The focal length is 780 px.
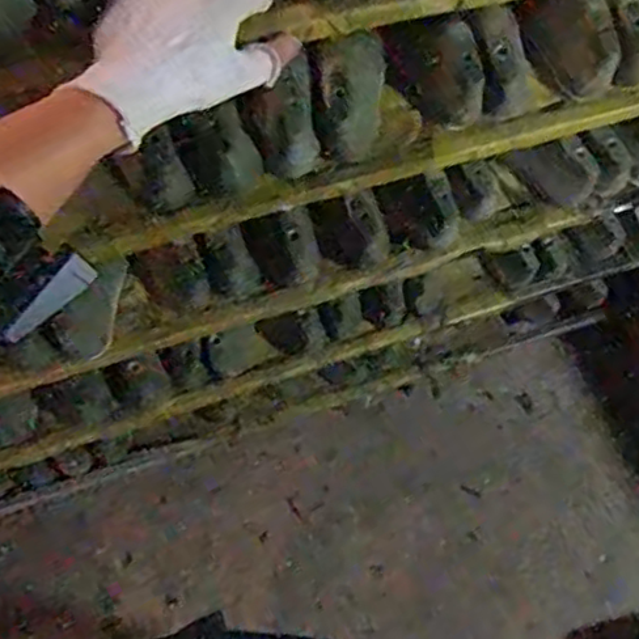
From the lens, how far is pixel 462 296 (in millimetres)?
1225

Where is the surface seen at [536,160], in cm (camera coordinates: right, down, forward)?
(28.2, -20.8, 97.8)

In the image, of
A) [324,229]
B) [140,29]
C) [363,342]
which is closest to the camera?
[140,29]

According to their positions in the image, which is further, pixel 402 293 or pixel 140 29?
pixel 402 293

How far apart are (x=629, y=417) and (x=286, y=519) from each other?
27.25 inches

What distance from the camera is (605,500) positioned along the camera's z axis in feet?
4.813

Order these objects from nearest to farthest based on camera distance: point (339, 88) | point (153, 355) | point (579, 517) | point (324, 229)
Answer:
point (339, 88), point (324, 229), point (153, 355), point (579, 517)

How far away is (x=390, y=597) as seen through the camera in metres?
1.464

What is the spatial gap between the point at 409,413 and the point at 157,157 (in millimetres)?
894

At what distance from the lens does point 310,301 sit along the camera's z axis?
3.360 feet

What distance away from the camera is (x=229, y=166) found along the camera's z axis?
77.7cm

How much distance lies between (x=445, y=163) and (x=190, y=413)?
2.042 ft

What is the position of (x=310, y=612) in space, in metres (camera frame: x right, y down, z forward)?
(-0.012, 0.534, 1.460)

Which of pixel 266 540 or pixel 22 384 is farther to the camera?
pixel 266 540

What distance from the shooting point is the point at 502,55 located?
786 mm

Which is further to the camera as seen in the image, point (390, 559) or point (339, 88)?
point (390, 559)

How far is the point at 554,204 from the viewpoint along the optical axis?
1015 millimetres

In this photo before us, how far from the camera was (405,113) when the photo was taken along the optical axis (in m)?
0.800

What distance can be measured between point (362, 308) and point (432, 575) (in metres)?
0.613

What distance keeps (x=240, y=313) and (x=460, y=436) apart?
672 millimetres

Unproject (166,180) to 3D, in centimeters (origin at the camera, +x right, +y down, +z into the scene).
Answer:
(-14.6, -13.6, 77.0)

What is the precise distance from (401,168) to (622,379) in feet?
2.822

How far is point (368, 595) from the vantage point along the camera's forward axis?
1.470 meters
